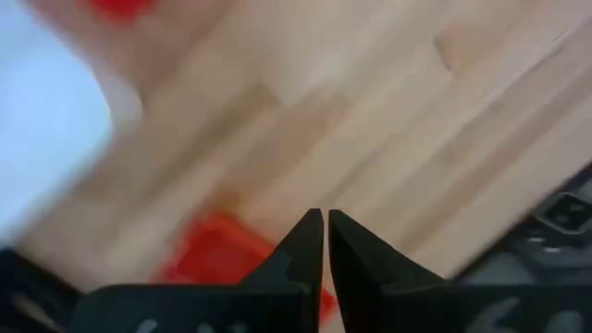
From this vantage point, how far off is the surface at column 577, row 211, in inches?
Around 12.2 inches.
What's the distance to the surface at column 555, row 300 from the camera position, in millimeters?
Roughly 35 millimeters.
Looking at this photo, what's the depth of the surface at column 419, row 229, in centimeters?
Around 35.0 centimeters.
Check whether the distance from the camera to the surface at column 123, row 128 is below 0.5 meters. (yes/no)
yes
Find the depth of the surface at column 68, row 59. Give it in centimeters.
I'd estimate 25.2 centimeters.
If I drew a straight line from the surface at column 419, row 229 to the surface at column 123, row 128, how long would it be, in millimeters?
Looks like 331 millimeters.
